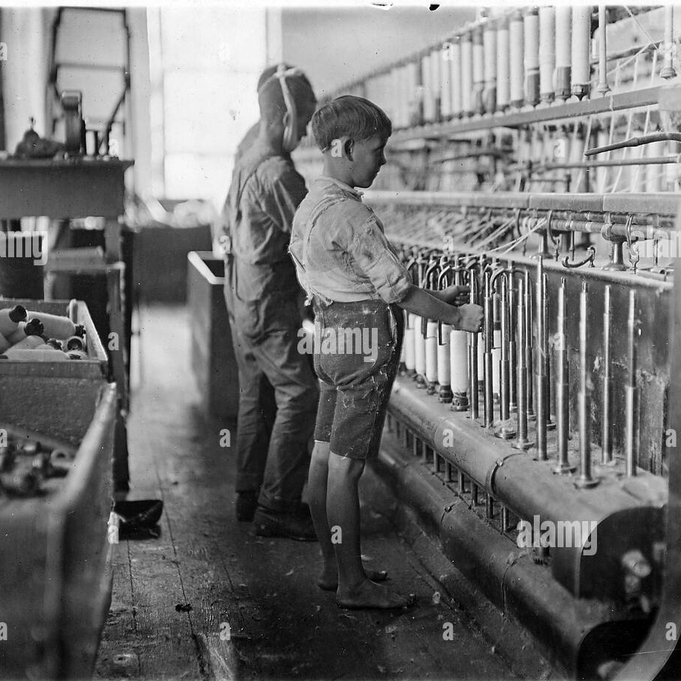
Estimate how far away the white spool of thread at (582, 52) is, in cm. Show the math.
Opposite edges: (582, 6), (579, 98)
Real size ≈ 32.6 cm
Size in pixels = √((582 - 579)² + (98 - 6)²) = 92 px
Focal length ≈ 1010 px
Distance from the camera = focal length × real size / size in pixels = 1010 × 32.6 / 92 = 357.9 cm
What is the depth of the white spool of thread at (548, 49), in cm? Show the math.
Opposite edges: (546, 6), (546, 103)
Real size ≈ 36.1 cm
Size in pixels = 103 - 6 = 97 px
Distance from the camera = focal length × real size / size in pixels = 1010 × 36.1 / 97 = 375.9 cm
